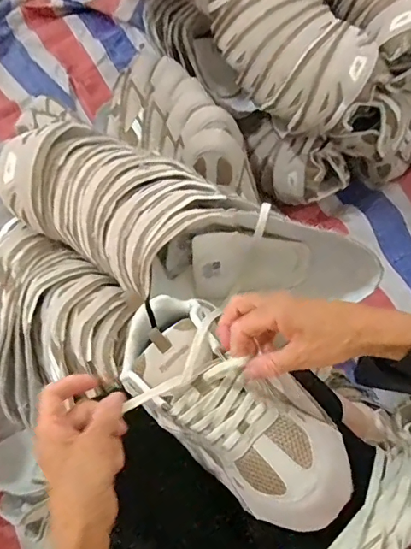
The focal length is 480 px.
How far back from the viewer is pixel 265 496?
15.10 inches

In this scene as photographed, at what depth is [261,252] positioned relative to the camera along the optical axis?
0.55m

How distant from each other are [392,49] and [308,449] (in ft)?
2.00

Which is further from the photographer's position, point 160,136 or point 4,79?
point 4,79

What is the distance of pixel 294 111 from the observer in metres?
0.75

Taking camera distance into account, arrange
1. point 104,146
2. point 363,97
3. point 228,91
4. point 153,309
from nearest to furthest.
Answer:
point 153,309, point 104,146, point 363,97, point 228,91

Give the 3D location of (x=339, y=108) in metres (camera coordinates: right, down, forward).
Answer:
(0.196, -0.240, 0.737)

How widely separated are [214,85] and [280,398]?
714 millimetres

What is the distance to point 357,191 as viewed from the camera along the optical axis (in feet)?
3.11

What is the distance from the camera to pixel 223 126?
0.81 metres

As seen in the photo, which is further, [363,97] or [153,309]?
[363,97]

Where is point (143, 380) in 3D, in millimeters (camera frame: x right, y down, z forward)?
(-57, 97, 429)

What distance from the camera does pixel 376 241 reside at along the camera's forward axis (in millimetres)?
895

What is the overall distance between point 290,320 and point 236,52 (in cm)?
58.9

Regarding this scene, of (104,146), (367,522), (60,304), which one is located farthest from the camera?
(104,146)

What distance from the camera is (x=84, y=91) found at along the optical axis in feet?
3.72

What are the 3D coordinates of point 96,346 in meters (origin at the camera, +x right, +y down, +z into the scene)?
(-0.119, 0.080, 0.522)

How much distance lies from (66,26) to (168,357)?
109.4 cm

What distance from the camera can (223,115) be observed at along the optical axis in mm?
809

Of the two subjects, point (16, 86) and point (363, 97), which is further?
point (16, 86)

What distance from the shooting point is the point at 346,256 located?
527 mm

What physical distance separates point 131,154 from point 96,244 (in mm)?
121

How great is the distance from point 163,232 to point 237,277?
10.7 centimetres
